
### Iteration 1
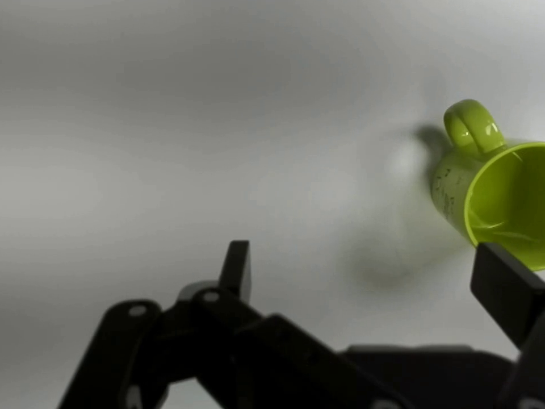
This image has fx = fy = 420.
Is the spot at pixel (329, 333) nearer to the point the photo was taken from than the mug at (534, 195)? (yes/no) no
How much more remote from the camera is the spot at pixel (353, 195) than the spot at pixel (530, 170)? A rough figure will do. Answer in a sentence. Taking the spot at pixel (530, 170) as the reference, the spot at pixel (353, 195) is farther away by 6cm.
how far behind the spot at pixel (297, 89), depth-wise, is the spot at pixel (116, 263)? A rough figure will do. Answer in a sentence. Taking the spot at pixel (297, 89) as the reference, the spot at pixel (116, 263) is farther away by 7cm.
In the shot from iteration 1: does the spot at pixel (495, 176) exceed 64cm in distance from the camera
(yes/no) no

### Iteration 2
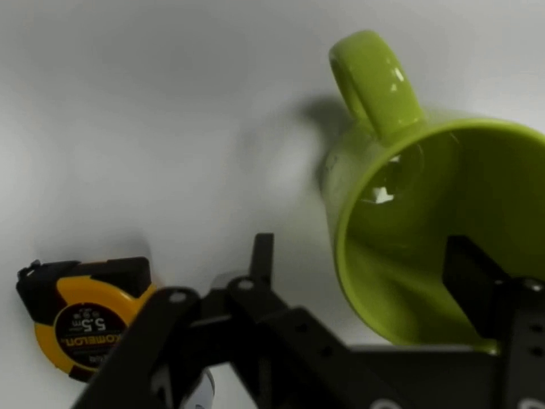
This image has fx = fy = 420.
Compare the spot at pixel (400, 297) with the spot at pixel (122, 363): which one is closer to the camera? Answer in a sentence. Of the spot at pixel (400, 297) and the spot at pixel (122, 363), the camera is closer to the spot at pixel (122, 363).
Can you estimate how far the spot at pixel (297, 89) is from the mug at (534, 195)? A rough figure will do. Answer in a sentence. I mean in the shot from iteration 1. The direct distance between the mug at (534, 195) and the spot at pixel (297, 89) works out to 21cm.
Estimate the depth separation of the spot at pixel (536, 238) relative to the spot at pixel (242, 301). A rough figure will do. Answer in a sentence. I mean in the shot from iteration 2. Depth-wise, the spot at pixel (536, 238) exceeds the spot at pixel (242, 301) by 5cm.
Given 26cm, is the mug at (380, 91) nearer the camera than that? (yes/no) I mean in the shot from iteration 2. yes
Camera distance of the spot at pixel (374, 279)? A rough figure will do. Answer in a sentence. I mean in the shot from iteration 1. Along the camera's viewing axis, the spot at pixel (374, 279) is 39cm out.
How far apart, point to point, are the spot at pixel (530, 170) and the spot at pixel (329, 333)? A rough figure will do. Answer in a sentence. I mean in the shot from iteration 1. Between the spot at pixel (530, 170) and the spot at pixel (329, 333), the distance is 23cm.
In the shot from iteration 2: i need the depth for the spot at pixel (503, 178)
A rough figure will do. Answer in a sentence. From the lens, the spot at pixel (503, 178) is about 18cm away.
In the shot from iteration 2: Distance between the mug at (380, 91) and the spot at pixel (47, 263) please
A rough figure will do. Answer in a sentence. From the mug at (380, 91) to the spot at pixel (47, 263) it is 22cm.
